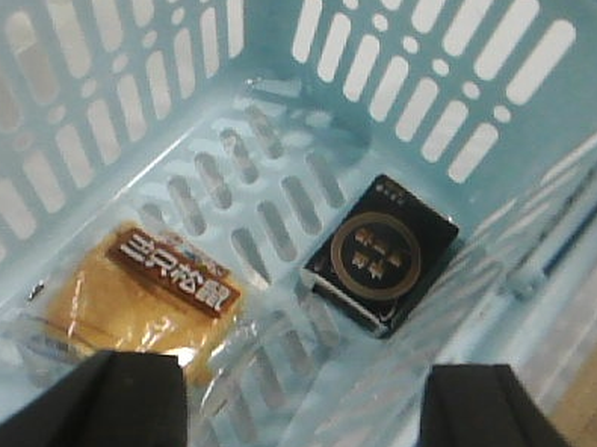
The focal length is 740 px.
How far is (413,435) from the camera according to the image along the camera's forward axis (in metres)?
0.20

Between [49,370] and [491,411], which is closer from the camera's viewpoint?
[491,411]

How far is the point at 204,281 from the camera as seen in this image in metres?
0.34

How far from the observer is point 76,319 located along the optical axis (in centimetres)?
33.4

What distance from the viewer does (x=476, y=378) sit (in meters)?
0.11

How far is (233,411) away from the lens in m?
0.37

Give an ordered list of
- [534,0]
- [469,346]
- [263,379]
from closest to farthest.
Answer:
[469,346]
[534,0]
[263,379]

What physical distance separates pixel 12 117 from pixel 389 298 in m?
0.19

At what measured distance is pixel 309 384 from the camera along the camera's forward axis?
14.90 inches

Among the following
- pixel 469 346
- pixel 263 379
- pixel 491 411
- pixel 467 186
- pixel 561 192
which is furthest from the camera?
pixel 467 186

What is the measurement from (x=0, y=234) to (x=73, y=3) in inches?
4.79

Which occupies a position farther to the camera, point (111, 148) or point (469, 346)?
point (111, 148)

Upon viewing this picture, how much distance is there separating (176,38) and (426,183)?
0.16 metres

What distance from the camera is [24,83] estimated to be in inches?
11.90

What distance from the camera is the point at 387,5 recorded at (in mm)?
360

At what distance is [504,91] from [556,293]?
15.2 centimetres

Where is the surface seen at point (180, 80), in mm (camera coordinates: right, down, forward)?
(-63, -76, 399)

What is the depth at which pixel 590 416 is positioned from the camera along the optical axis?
3.938 feet

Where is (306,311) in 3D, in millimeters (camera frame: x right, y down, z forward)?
(4, 47, 394)

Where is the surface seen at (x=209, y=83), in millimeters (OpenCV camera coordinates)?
(-51, -80, 426)

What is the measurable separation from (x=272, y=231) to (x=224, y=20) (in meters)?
0.12

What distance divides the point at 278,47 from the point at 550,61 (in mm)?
170

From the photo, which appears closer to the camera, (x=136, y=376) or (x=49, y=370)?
(x=136, y=376)
